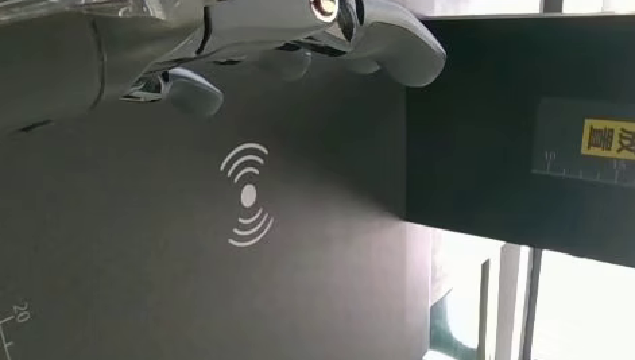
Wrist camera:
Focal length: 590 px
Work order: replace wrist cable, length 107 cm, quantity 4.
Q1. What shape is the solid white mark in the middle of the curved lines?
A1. An oval dot

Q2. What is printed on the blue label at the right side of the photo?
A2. The label is yellow, with Chinese characters

Q3. How far away does the spot at (47, 235) sit from the point where this was shot (mm)?
A3. I'd estimate 235 mm.

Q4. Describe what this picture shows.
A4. Metallic robot fingers reach in from the top over a dark grey surface printed with a white dot and curved wave lines, with a darker panel bearing a yellow label at the right and bright light below it.

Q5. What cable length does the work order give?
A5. 107 cm

Q6. Depth ordering question: the spot at (279, 197) in front of the spot at (163, 293) relative to the camera?
A6. no

